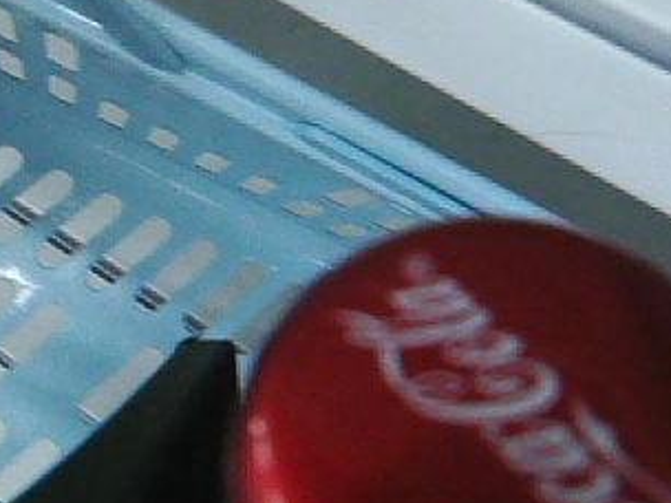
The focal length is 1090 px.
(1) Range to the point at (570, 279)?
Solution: 82 mm
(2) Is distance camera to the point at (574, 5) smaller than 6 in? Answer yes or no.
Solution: no
